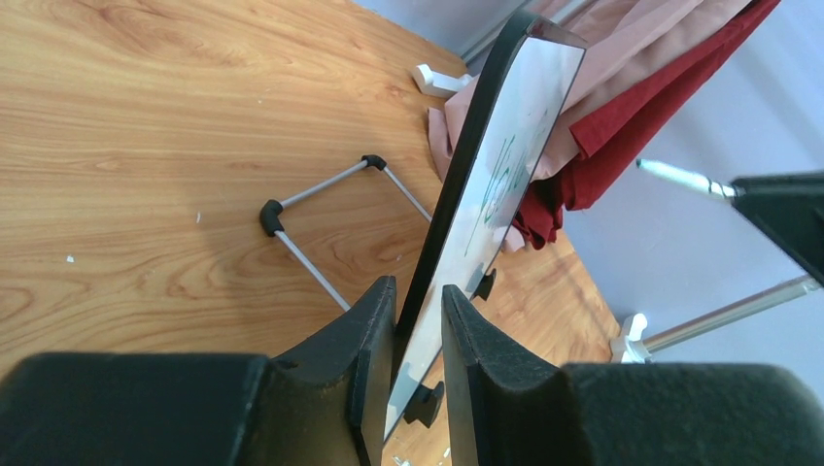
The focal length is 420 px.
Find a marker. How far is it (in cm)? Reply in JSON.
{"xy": [691, 180], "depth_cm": 22.9}
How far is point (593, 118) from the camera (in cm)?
43.7
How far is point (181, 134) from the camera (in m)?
0.248
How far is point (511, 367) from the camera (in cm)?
7.4
